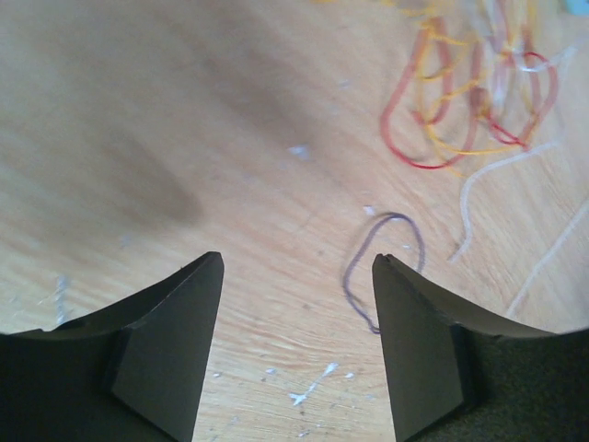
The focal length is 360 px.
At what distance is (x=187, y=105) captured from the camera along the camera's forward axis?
148mm

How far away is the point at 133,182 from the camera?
0.473 ft

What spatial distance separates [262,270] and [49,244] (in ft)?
0.316

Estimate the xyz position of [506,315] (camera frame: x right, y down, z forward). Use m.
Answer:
(0.233, 0.103, 0.394)

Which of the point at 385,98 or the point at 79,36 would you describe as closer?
the point at 79,36

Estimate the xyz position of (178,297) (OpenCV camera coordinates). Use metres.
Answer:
(-0.031, 0.020, 0.096)

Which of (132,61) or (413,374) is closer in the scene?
(413,374)

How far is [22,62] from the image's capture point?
11.6cm

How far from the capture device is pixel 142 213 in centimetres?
14.9

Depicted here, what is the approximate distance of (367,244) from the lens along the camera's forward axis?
0.233 meters

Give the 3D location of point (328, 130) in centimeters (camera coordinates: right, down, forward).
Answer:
(1.7, -4.8, 19.0)

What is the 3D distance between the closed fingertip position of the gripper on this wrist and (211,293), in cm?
3.2

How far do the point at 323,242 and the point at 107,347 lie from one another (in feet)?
0.516

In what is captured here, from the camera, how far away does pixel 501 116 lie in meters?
0.279

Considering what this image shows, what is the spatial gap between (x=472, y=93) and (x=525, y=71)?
0.227ft

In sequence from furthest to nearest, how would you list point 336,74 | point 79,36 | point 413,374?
point 336,74
point 79,36
point 413,374

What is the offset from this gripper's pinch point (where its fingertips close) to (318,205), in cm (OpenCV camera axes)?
(2.0, -2.7, 5.1)

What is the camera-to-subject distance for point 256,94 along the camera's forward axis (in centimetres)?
16.3

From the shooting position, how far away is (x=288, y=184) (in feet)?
0.610

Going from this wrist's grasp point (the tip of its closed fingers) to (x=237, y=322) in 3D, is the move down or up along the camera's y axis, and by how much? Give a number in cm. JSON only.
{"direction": "down", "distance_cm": 3.6}

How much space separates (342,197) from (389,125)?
0.052 meters

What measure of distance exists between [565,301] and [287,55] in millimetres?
537

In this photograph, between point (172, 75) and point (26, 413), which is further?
point (172, 75)

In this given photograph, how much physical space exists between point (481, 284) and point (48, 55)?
35.9 centimetres

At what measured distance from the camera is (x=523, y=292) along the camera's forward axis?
40.2 cm

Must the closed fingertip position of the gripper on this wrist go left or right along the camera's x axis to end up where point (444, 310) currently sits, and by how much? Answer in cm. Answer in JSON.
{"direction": "right", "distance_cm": 4.2}

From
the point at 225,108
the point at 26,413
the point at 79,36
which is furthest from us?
the point at 225,108
